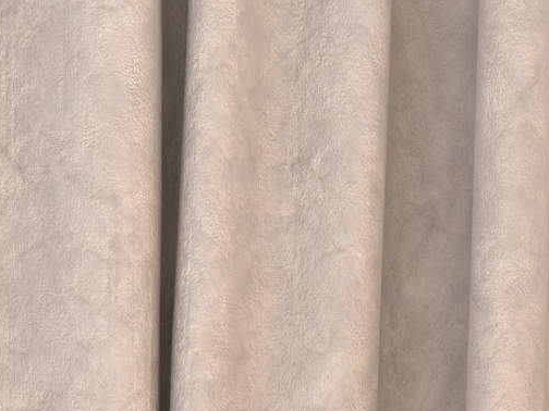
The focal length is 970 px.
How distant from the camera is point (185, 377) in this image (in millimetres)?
581

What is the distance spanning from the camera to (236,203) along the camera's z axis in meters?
0.60

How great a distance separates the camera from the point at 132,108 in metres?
0.58

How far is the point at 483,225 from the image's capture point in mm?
586

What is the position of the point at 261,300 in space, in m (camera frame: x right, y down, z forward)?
(-0.01, 0.06, 0.62)

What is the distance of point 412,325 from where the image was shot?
68cm

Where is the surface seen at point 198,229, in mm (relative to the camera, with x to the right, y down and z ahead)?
(-45, 15, 586)

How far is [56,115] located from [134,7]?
8 centimetres

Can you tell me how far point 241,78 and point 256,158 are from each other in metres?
0.05

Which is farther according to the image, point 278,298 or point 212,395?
point 278,298

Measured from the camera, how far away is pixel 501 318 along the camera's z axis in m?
0.57

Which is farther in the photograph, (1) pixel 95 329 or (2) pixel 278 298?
(2) pixel 278 298

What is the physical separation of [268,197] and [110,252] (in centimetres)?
11

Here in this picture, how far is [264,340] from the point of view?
2.03ft

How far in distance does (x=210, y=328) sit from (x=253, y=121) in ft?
0.44

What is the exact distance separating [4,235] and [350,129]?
8.7 inches

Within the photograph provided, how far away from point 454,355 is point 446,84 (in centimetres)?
19

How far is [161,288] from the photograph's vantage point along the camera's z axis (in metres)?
0.65

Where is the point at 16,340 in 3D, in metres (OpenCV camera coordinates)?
(-0.16, 0.08, 0.60)

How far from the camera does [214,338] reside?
1.91 feet

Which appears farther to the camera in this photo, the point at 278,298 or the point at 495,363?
the point at 278,298
